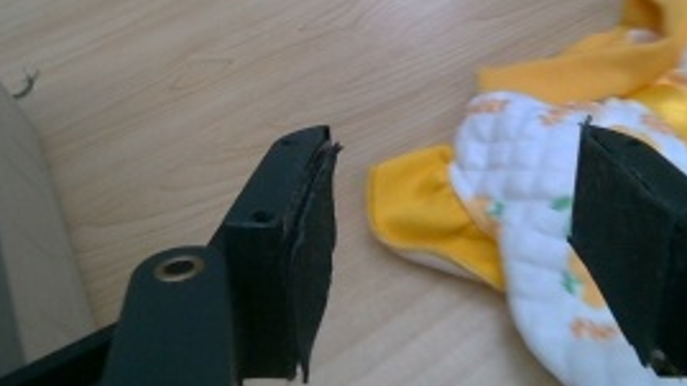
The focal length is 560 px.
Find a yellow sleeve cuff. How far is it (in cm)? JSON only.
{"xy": [420, 213], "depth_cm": 20.4}
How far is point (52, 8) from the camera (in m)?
0.311
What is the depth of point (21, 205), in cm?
18.0
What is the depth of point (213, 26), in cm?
29.3
